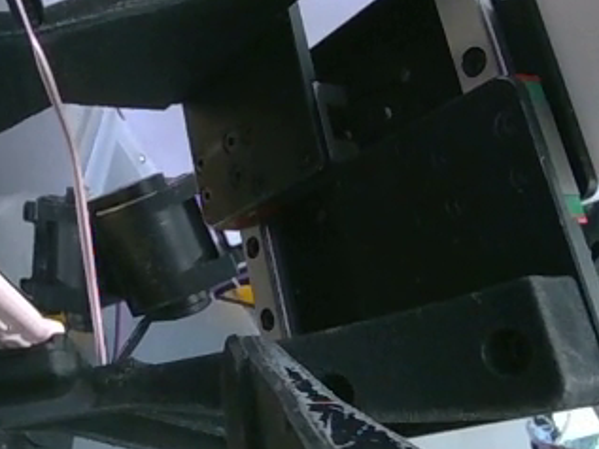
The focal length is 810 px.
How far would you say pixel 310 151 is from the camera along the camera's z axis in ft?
0.631

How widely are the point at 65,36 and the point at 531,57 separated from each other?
9.9 centimetres

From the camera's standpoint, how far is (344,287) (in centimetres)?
18.8

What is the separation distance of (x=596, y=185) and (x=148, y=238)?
0.765ft

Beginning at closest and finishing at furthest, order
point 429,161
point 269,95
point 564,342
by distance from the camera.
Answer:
point 564,342 < point 429,161 < point 269,95

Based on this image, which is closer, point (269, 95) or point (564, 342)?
point (564, 342)

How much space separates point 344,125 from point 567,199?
0.060 m

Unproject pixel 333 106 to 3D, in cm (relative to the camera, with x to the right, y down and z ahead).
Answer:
(0.7, -2.8, 20.0)

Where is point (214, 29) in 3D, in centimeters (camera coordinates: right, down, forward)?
(-2.1, -4.7, 19.4)

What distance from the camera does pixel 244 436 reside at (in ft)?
0.440

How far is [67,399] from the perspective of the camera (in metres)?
0.142

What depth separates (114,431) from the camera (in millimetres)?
185

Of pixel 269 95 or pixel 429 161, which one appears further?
pixel 269 95

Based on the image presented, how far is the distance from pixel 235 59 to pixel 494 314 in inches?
3.97

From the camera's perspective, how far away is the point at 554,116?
16.9cm

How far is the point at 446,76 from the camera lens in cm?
18.7

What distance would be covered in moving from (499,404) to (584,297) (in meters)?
0.024

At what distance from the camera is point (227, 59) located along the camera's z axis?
0.211 metres

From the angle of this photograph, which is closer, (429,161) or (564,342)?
(564,342)

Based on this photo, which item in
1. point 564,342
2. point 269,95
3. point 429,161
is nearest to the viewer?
point 564,342

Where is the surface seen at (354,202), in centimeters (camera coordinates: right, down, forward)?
(1.1, -0.5, 18.5)

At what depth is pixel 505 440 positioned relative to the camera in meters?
3.085

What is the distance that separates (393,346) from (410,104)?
6.4 centimetres
